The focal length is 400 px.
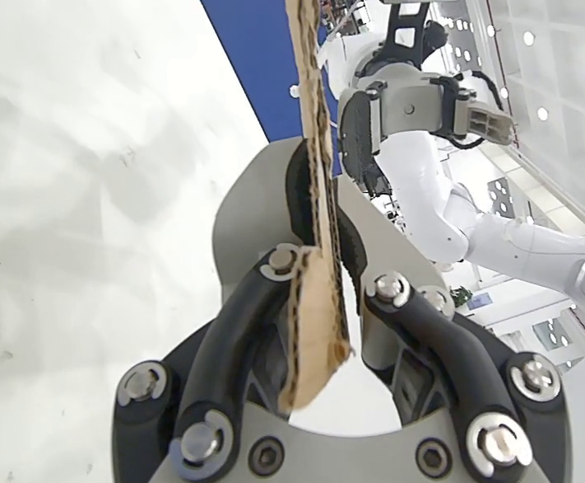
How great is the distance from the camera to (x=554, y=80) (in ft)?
19.788

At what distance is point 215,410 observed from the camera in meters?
0.072

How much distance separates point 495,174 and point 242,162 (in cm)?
821.0

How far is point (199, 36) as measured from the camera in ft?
1.903

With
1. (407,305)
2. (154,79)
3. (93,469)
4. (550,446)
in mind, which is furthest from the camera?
(154,79)

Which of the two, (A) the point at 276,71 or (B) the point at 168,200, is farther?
(A) the point at 276,71

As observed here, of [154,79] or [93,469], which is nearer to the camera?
[93,469]

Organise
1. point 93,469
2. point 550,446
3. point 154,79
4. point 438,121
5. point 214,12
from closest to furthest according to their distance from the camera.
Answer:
point 550,446 < point 93,469 < point 438,121 < point 154,79 < point 214,12

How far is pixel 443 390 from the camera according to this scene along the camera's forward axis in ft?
0.238

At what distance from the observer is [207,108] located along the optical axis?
21.26 inches

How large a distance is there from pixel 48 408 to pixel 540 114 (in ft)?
27.981

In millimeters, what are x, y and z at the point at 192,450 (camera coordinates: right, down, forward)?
(-15, 31, 65)

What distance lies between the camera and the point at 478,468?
5.7 cm

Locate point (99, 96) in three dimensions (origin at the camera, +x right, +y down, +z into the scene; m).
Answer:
(-0.165, -0.123, 0.343)

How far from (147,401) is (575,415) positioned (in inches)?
18.46

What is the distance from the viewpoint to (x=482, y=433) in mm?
61

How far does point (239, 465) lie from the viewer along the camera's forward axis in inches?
2.57

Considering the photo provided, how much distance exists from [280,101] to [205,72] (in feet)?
1.799

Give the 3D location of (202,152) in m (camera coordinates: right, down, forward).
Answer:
(-0.110, -0.108, 0.489)

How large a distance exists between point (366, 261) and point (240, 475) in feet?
0.184

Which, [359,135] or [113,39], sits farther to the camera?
[113,39]

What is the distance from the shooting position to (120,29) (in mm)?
396

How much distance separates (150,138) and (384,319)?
366mm
